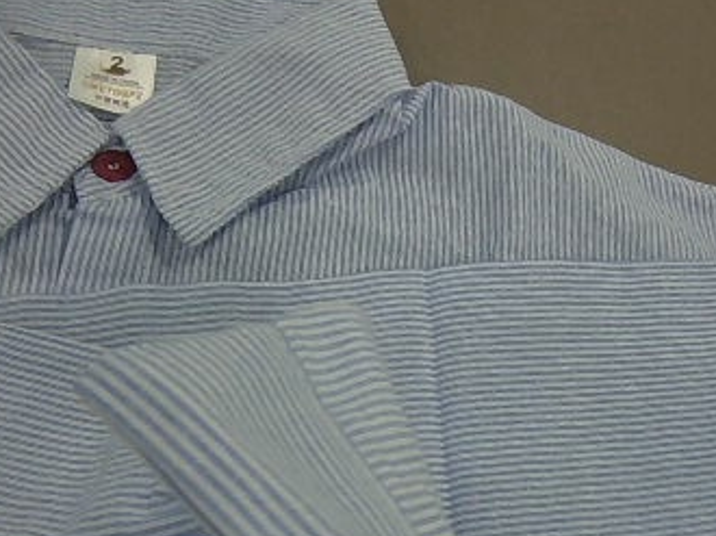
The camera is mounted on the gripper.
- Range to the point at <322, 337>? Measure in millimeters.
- Depth: 219 millimeters.
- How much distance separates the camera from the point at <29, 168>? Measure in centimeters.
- Looks like 32.0 centimeters.
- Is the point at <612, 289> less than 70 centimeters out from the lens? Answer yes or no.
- yes
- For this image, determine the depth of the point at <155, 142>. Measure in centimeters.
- About 32.9 centimeters from the camera.
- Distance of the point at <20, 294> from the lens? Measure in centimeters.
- I'd say 30.3 centimeters.
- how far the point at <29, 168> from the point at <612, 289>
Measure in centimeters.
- Looks like 19.0 centimeters.
